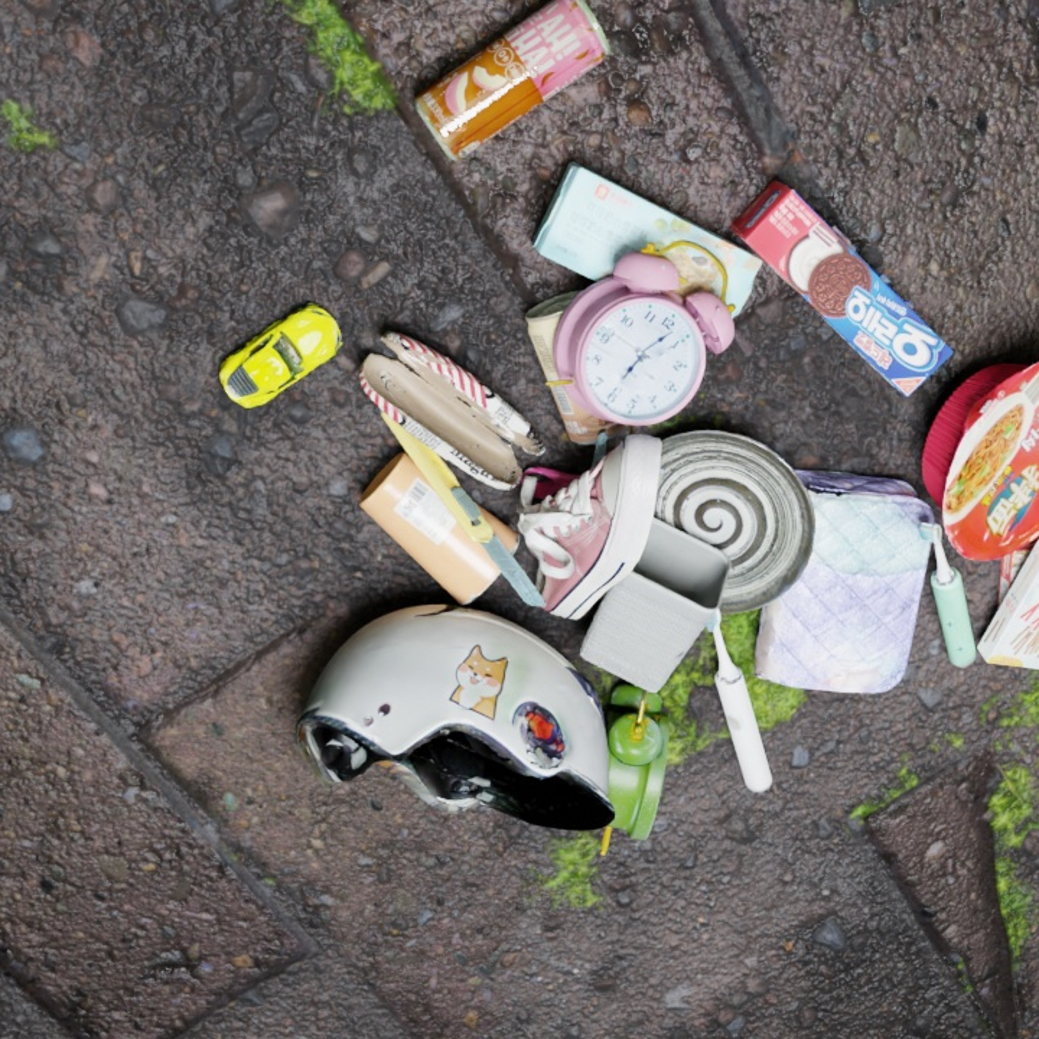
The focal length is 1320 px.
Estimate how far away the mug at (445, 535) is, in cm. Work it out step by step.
Edges: (381, 468), (503, 582)
Physical size ≈ 14.0 cm
Apparent size = √((503 − 381)² + (582 − 468)²) = 167 px
Depth = focal length × physical size / apparent size = 1320 × 14.0 / 167 = 110.7 cm
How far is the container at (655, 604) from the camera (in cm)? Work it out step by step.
Edges: (703, 541), (616, 676)
Physical size ≈ 13.9 cm
Apparent size = √((703 − 616)² + (676 − 541)²) = 161 px
Depth = focal length × physical size / apparent size = 1320 × 13.9 / 161 = 114.0 cm
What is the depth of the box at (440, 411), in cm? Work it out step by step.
Edges: (364, 358), (521, 471)
Physical size ≈ 15.8 cm
Apparent size = √((521 − 364)² + (471 − 358)²) = 193 px
Depth = focal length × physical size / apparent size = 1320 × 15.8 / 193 = 108.1 cm
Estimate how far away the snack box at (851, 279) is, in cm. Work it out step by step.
Edges: (753, 199), (932, 374)
Physical size ≈ 20.8 cm
Apparent size = √((932 − 753)² + (374 − 199)²) = 250 px
Depth = focal length × physical size / apparent size = 1320 × 20.8 / 250 = 109.8 cm
